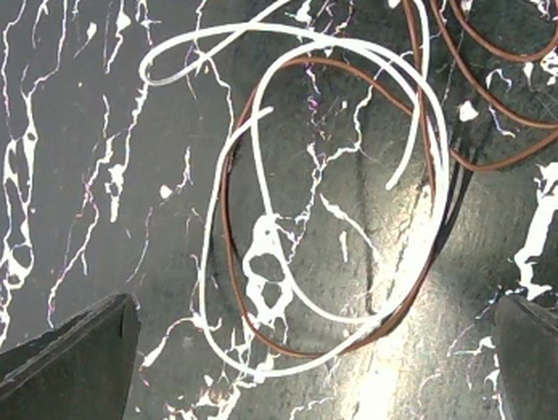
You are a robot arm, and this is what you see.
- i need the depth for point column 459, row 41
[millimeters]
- Close to 208 mm.
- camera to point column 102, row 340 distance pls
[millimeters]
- Depth: 126 mm.
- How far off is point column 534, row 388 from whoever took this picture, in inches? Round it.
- Around 5 in.
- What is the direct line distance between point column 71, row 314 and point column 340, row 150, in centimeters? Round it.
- Approximately 17 cm.
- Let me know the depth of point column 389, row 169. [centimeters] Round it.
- Roughly 22 cm from the viewpoint.
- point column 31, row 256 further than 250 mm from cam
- Yes
